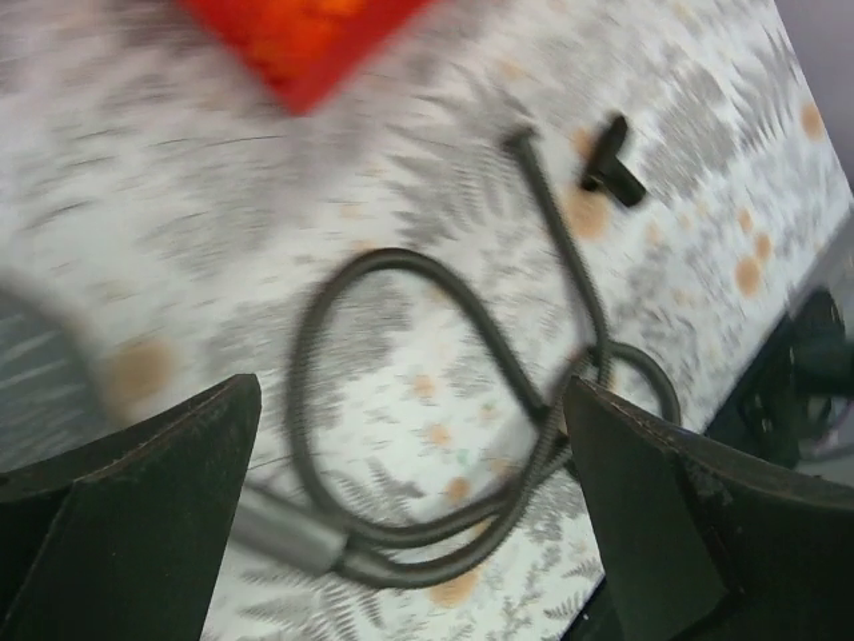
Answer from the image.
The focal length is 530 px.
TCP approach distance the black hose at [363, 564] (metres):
0.008
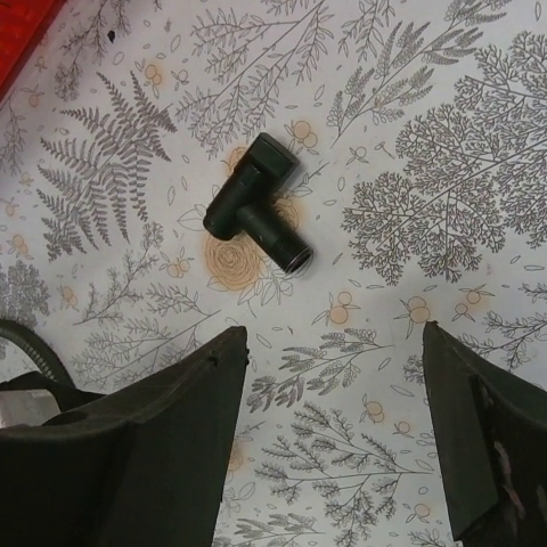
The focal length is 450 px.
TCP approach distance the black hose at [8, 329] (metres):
0.116
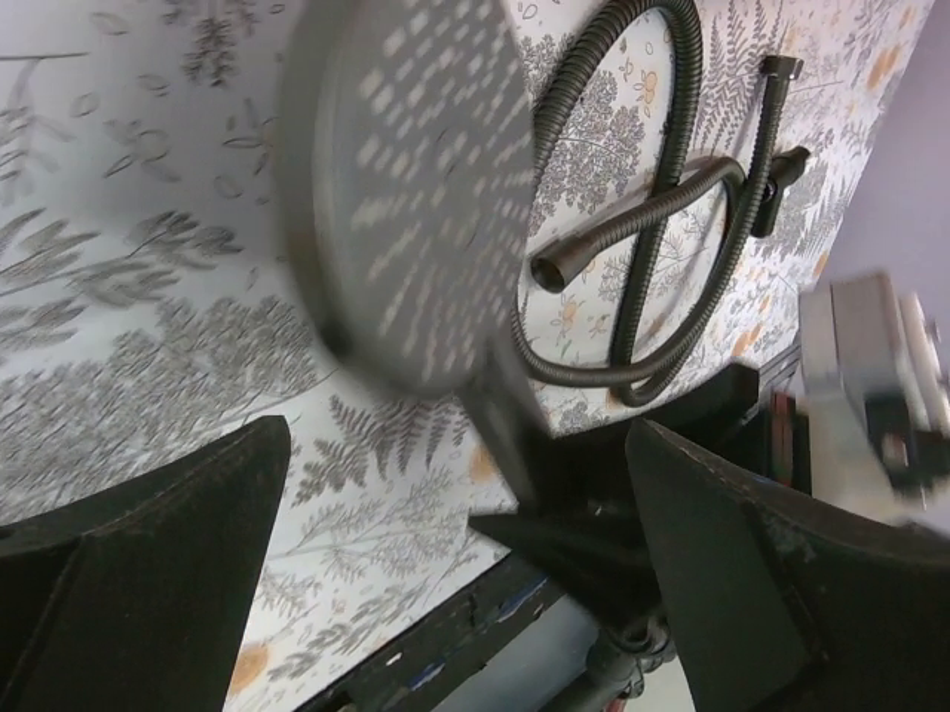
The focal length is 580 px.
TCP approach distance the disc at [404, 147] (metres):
0.031
